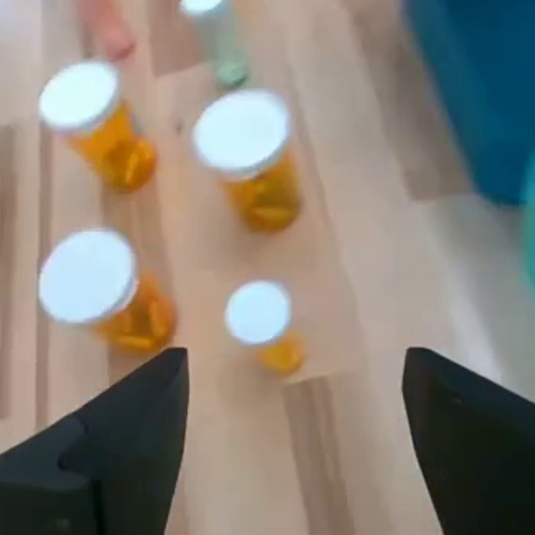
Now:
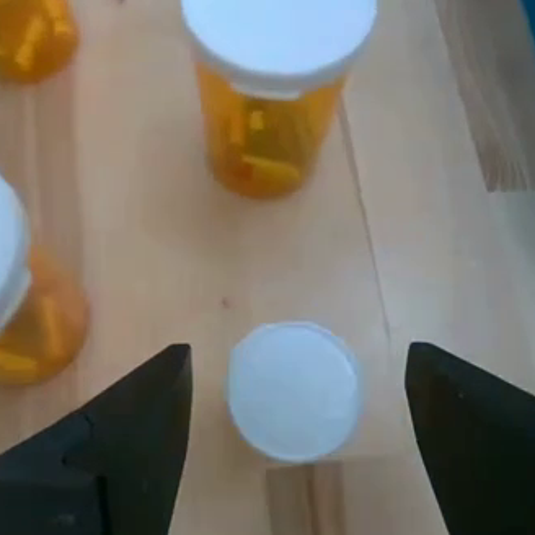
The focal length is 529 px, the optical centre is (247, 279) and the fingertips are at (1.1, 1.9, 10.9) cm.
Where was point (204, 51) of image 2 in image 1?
[208, 162]
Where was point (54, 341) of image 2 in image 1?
[159, 328]
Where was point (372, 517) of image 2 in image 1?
[348, 408]
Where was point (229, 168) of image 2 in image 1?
[250, 218]
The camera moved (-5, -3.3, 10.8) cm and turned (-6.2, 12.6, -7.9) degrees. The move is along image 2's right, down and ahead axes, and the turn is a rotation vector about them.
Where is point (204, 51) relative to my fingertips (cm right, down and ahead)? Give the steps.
Match in image 1: (208, 162)
Lens distortion: small
Corrected for the turn = (208, 162) rotated by (6.2, -12.6, 7.9) degrees = (106, 81)
Parallax in x = 106 - 204 = -98 px
Pixels from centre = 106 - 247 = -141 px
Depth = (focal length × move right - pixels from centre × move ahead) / parallax = (529 × (-5) - (-141) × 10.8) / (-98) = (-2645 - (-1522.8)) / (-98) = -1122.2 / (-98) = 11.5 cm
Right of the camera = (x - centre x) × depth / focal length = (204 - 247) × 11.5 / 529 = -0.9 cm
Down from the camera = (y - centre y) × depth / focal length = (51 - 279) × 11.5 / 529 = -5.0 cm
From the fingertips = (right, down, depth) - fingertips = (-0.9, -5.0, 11.5) - (1.1, 1.9, 10.9) = (-2.0, -6.9, 0.6) cm
Between the fingers? no
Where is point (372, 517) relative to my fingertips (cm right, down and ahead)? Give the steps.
Match in image 1: (348, 408)
Lens distortion: small
Corrected for the turn = (348, 408) rotated by (6.2, -12.6, 7.9) degrees = (216, 352)
Parallax in y = 352 - 517 = -165 px
Pixels from centre = 352 - 279 = 73 px
Depth = (focal length × move down - pixels from centre × move ahead) / parallax = (529 × (-3.3) - 73 × 10.8) / (-165) = (-1745.7 - 788.4) / (-165) = -2534.1 / (-165) = 15.4 cm
Right of the camera = (x - centre x) × depth / focal length = (372 - 247) × 15.4 / 529 = 3.6 cm
Down from the camera = (y - centre y) × depth / focal length = (517 - 279) × 15.4 / 529 = 6.9 cm
From the fingertips = (right, down, depth) - fingertips = (3.6, 6.9, 15.4) - (1.1, 1.9, 10.9) = (2.5, 5.0, 4.5) cm
Between the fingers? no
